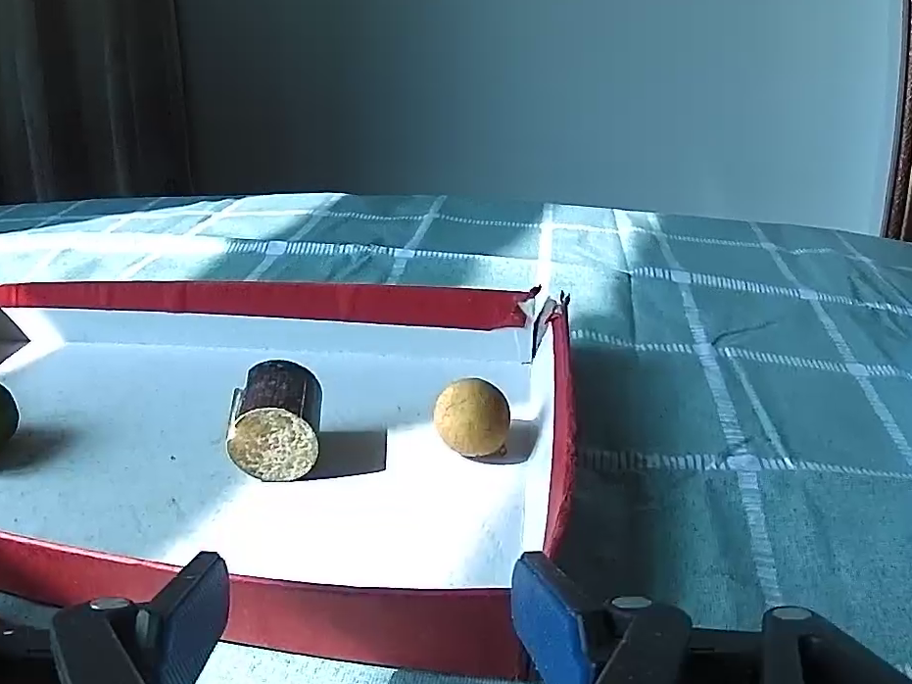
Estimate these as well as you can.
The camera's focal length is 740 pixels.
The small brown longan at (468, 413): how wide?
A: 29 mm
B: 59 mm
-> A: 29 mm
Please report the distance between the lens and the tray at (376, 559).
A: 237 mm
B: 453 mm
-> A: 237 mm
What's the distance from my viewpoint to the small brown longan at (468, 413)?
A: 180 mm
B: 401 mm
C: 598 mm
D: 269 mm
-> D: 269 mm
